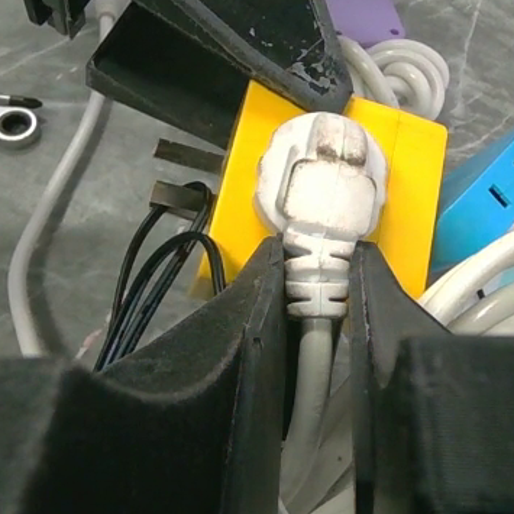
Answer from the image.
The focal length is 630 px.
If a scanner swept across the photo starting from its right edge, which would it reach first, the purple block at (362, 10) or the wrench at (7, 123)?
the purple block

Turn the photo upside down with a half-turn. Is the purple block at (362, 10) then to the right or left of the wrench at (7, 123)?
left

